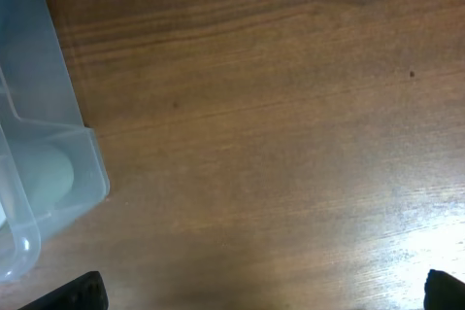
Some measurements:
State the lateral offset of the container at x=44, y=169 with respect to the gripper tips. Answer in millimetres.
185 mm to the left

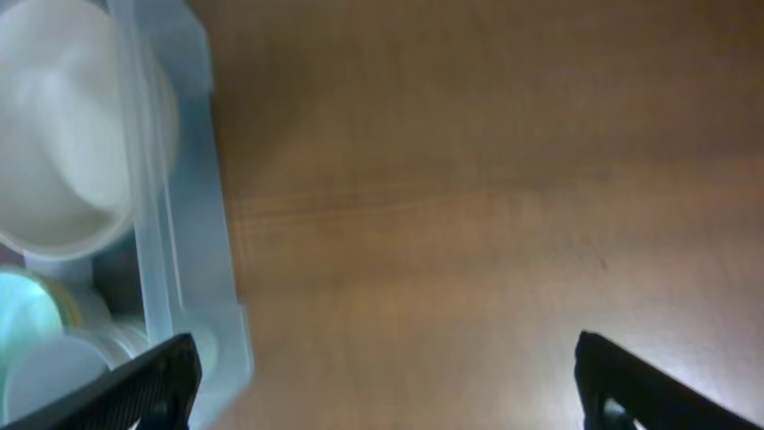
State the lateral offset of the container at x=192, y=195 with respect to the gripper tips. Answer in millimetres.
175 mm to the left

